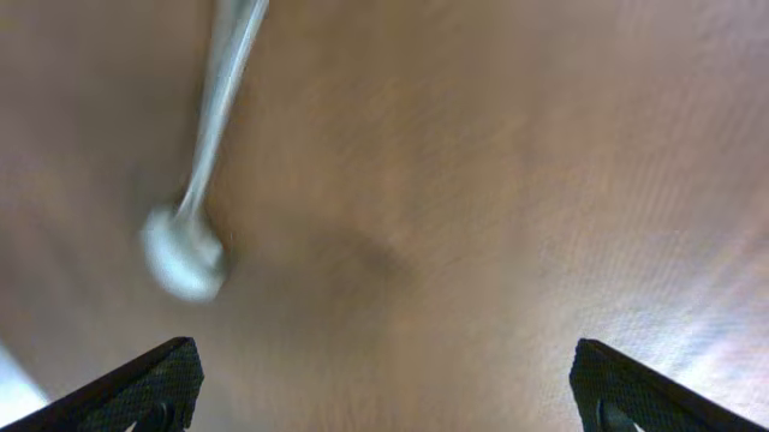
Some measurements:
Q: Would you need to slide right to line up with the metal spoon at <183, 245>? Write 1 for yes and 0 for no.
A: 0
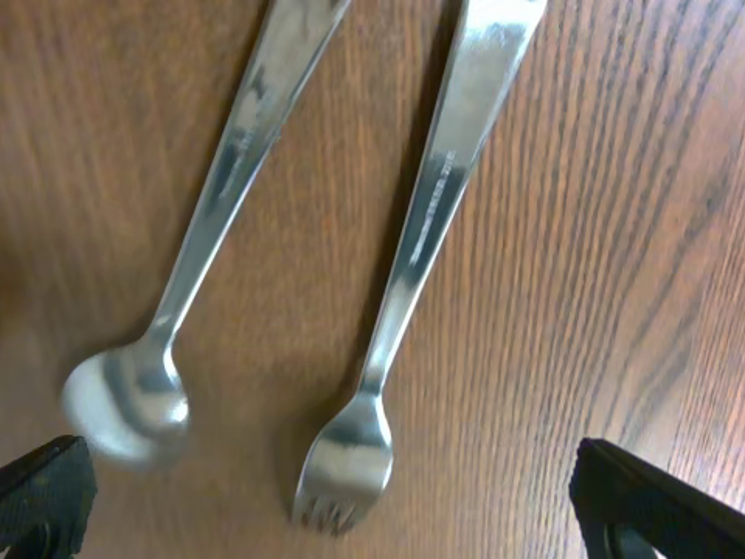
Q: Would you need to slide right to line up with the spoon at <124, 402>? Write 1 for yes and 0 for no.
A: 0
